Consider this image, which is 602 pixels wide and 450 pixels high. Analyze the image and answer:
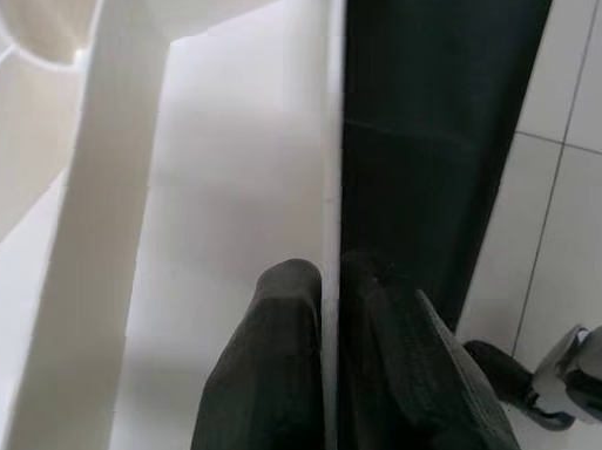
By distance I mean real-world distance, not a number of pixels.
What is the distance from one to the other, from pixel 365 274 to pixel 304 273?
0.039 feet

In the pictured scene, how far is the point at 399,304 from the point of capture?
2.78 inches

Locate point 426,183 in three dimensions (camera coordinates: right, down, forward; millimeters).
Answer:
(39, -13, 152)

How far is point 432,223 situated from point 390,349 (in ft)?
0.297

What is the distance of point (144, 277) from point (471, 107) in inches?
4.87

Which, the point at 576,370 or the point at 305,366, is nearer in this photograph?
the point at 305,366

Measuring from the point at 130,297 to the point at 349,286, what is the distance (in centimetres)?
10.5

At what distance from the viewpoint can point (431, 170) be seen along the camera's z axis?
0.505ft

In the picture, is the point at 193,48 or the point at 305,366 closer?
the point at 305,366

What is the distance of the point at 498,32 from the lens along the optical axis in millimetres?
171

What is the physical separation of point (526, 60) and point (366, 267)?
135mm

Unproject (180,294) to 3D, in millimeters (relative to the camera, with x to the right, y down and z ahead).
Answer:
(-41, 24, 160)

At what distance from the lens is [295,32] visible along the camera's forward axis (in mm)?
189

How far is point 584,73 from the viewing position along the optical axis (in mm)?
978

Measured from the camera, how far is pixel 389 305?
0.070m

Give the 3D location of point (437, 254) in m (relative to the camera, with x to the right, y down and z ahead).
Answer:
(0.041, 0.009, 0.146)

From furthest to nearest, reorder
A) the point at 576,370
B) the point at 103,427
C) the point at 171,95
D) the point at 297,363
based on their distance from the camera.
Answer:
1. the point at 576,370
2. the point at 171,95
3. the point at 103,427
4. the point at 297,363

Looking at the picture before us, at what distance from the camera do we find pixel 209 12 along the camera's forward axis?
0.192 metres

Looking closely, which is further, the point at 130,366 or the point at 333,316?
the point at 130,366

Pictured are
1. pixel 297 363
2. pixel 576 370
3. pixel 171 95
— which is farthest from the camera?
pixel 576 370

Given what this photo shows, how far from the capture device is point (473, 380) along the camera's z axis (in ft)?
0.207

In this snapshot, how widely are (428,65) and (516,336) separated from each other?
757 mm

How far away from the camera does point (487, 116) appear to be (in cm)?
16.2
